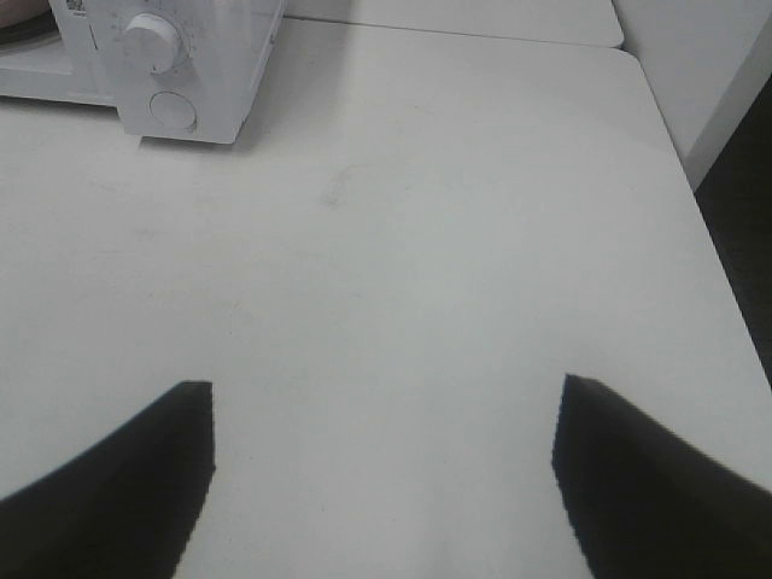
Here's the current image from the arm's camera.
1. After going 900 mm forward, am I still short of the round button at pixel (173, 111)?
no
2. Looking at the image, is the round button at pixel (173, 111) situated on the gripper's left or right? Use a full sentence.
Compared with the jaws, the round button at pixel (173, 111) is off to the left.
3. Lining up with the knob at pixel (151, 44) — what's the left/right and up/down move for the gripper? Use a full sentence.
In the plane at right angles to the fingers, the tool must move to align with the knob at pixel (151, 44) by 158 mm to the left and 66 mm up.
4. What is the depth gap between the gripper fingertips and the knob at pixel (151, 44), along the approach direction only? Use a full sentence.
In the gripper's forward direction, the gap from the tips to the knob at pixel (151, 44) measures 358 mm.
